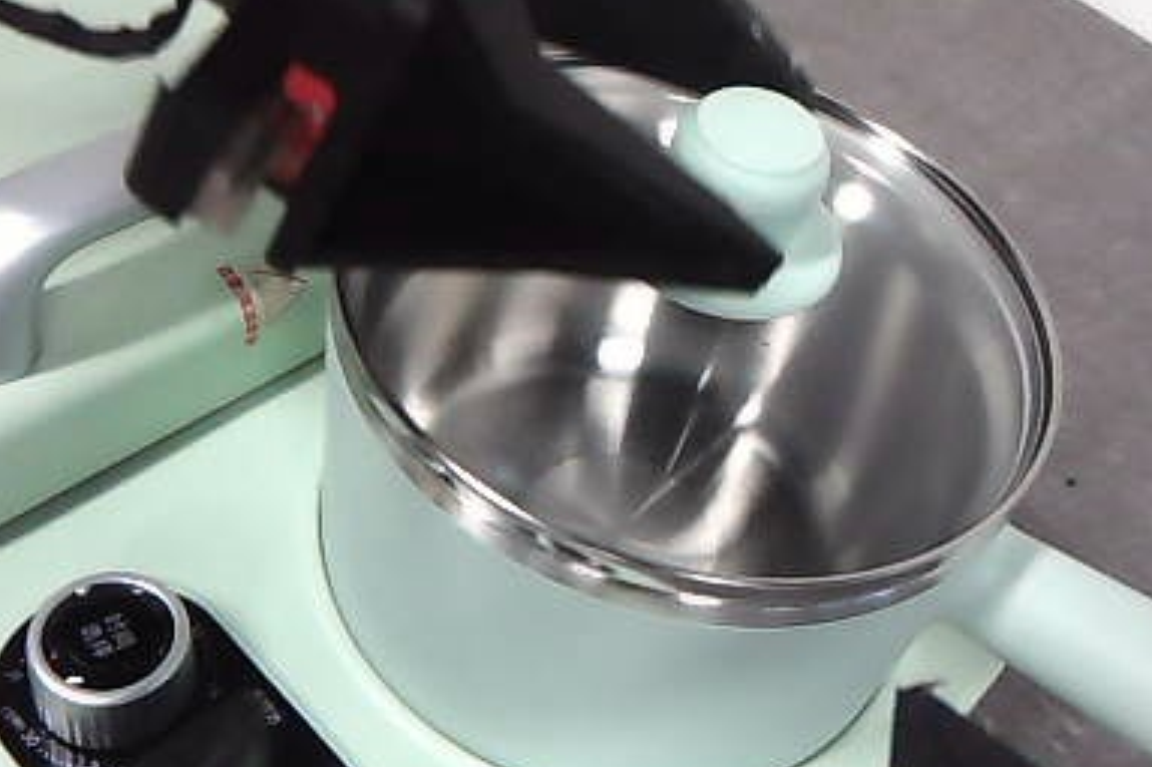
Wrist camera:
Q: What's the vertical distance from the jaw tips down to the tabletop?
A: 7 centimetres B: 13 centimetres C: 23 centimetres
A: C: 23 centimetres
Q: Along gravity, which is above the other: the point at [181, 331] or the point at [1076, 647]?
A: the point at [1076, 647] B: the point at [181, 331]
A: A: the point at [1076, 647]
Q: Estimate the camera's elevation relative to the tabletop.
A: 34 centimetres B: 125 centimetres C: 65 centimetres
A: A: 34 centimetres
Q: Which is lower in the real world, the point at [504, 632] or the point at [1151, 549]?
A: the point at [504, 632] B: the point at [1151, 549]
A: B: the point at [1151, 549]
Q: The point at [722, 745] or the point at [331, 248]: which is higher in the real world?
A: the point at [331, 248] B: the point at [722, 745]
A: A: the point at [331, 248]
